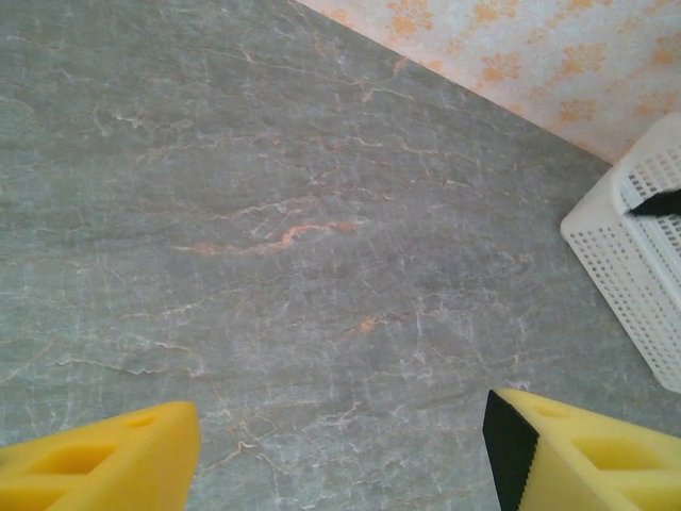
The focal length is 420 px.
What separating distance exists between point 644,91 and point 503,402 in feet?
2.10

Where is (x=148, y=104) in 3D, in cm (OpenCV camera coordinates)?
(-16.4, -13.3, 36.5)

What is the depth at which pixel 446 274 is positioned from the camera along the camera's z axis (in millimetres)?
460

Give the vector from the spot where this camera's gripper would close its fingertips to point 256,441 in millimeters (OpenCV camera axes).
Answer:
(-64, 113, 241)

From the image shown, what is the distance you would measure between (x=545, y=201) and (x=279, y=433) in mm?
456

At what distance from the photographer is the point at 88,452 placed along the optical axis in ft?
0.24

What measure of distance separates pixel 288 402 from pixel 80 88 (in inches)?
12.38

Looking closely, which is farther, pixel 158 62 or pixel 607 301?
pixel 607 301

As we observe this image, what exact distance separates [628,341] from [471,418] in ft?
0.99

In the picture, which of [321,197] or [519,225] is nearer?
[321,197]

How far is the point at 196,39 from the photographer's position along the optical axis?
402mm

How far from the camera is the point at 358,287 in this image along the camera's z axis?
0.41 m

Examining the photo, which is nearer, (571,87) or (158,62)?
(158,62)

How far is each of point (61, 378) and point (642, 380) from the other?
66.7cm

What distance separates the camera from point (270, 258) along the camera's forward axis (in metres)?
0.38

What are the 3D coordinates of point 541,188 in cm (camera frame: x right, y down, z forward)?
(28.1, -9.2, 56.9)

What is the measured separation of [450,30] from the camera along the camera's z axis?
496 millimetres

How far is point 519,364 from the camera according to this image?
47.2 cm

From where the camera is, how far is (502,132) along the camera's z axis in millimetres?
565

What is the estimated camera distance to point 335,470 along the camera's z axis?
0.35 meters

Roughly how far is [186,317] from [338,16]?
0.38 metres

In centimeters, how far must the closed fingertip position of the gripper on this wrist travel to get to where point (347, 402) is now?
29.7

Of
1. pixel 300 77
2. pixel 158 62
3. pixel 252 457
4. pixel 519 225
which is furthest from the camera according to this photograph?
pixel 519 225

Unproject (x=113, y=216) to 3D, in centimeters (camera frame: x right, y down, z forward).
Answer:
(-17.6, -3.2, 33.1)

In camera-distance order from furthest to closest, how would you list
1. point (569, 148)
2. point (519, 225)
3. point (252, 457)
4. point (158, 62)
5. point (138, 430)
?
point (569, 148), point (519, 225), point (158, 62), point (252, 457), point (138, 430)

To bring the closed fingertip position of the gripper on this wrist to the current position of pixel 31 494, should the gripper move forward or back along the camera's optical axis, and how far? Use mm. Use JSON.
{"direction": "back", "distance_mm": 35}

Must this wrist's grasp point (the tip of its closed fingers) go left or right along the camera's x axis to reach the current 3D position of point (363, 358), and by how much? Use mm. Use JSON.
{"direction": "right", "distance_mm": 25}
